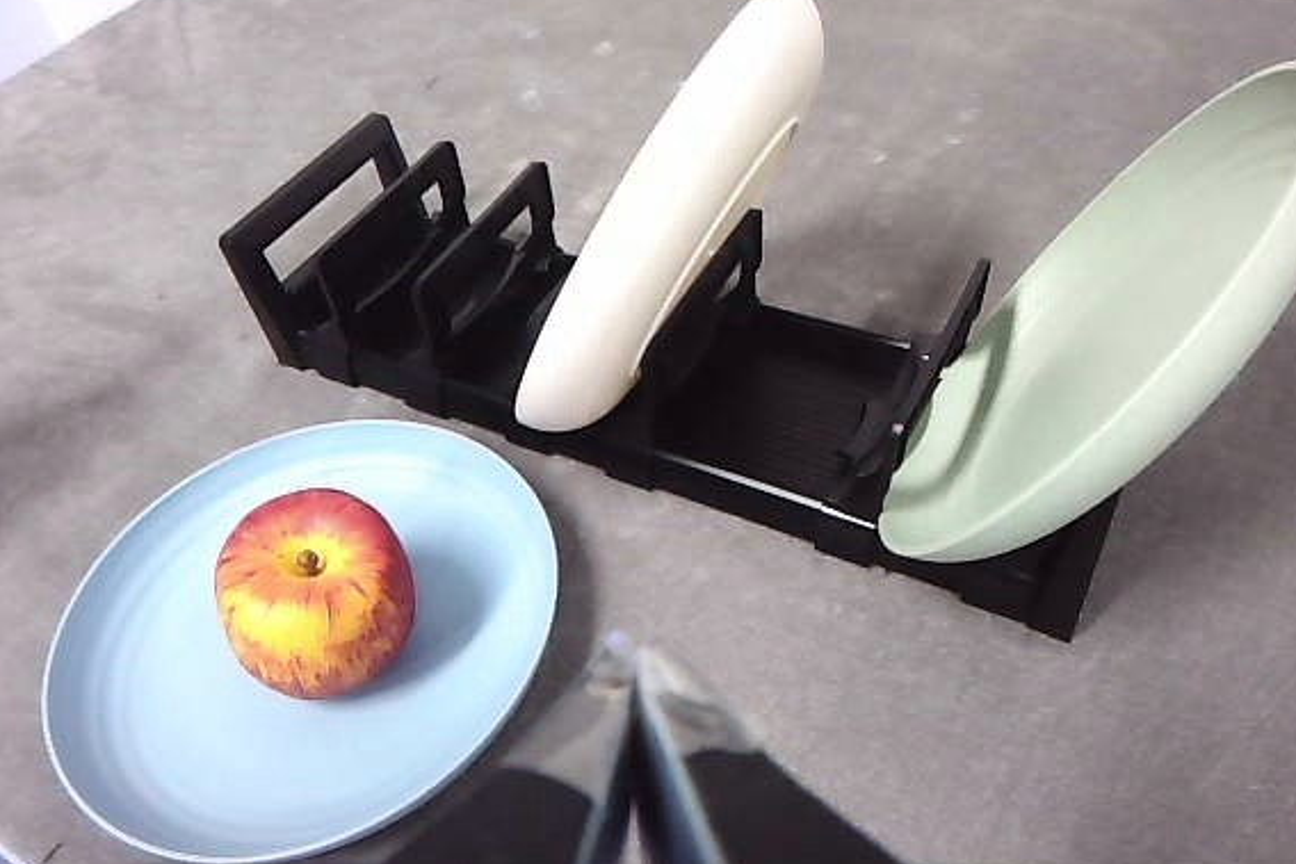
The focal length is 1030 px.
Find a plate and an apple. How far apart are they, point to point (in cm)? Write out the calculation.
Plate: pixel (163, 728), depth ~ 39.1 cm
Apple: pixel (316, 593), depth ~ 35.3 cm
Offset across the image ~ 8.9 cm
Depth offset = 39.1 - 35.3 = 3.8 cm
Total distance = sqrt(offset across the image**2 + depth offset**2) = sqrt(8.9**2 + 3.8**2) = 9.7 cm
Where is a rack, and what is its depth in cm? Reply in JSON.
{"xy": [779, 420], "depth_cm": 46.2}
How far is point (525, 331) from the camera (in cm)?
51.6
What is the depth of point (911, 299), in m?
0.51
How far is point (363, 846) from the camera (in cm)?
35.8
